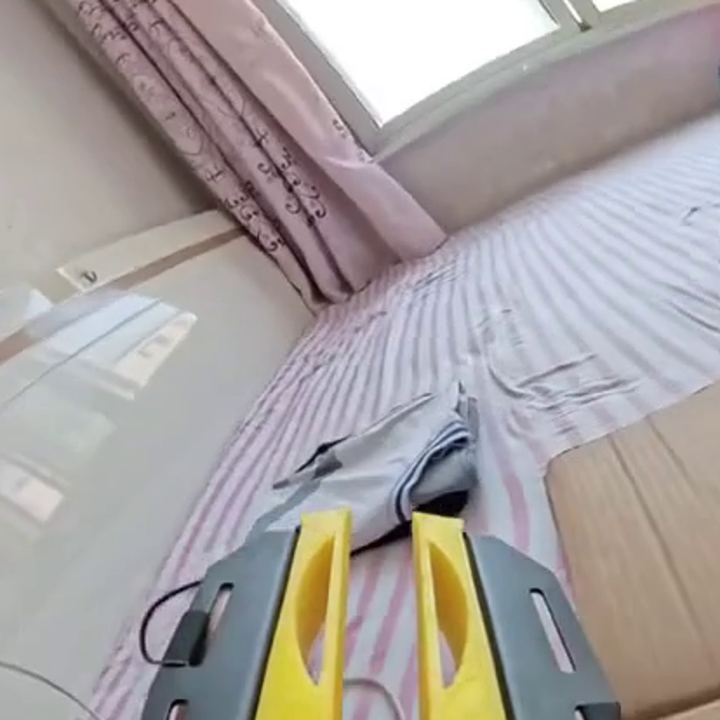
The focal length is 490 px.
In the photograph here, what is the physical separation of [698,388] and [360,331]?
41.60 inches

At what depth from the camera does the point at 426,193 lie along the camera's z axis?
1.97m

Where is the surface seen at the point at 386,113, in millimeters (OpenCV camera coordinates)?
(110, -1081, 2069)

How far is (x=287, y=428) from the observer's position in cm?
111.0

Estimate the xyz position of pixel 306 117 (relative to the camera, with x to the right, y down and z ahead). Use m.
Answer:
(-0.196, -0.937, 1.817)

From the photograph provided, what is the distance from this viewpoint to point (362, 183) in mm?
1876

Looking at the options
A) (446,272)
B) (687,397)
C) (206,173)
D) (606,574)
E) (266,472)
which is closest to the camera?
(606,574)

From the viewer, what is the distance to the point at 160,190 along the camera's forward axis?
5.541ft

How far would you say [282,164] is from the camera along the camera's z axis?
1.87 m

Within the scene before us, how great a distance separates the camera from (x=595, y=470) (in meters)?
0.49

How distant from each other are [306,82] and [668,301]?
163.4cm

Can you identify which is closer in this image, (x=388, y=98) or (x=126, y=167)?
(x=126, y=167)

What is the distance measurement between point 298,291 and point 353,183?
46.7 centimetres

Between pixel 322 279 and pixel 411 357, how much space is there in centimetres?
95.0

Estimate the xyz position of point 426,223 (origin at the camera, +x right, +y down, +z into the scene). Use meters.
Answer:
(0.253, -0.537, 1.914)

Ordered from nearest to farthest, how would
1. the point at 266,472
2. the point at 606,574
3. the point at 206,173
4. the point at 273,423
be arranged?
1. the point at 606,574
2. the point at 266,472
3. the point at 273,423
4. the point at 206,173

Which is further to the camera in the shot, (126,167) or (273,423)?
(126,167)

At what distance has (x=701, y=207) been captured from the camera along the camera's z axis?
957mm

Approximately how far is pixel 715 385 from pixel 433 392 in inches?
18.68

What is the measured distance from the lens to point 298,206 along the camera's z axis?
1.91 meters

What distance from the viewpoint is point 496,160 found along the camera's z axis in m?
1.92

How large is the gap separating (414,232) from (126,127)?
118.8cm

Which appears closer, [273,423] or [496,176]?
[273,423]
